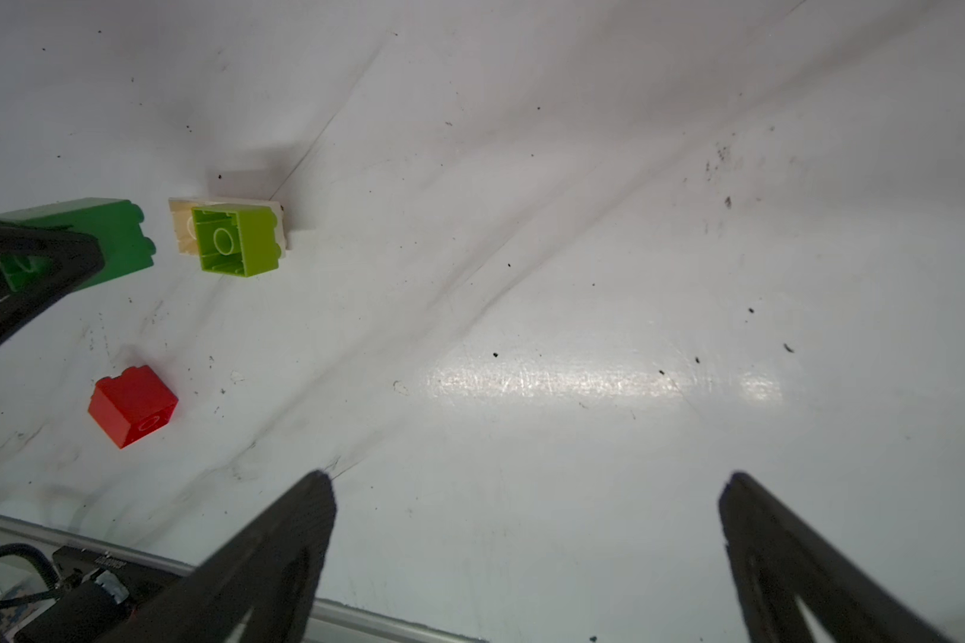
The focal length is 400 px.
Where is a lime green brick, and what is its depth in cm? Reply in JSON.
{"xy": [238, 248], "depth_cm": 20.8}
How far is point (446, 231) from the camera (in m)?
0.21
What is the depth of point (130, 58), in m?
0.25
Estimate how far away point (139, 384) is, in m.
0.30
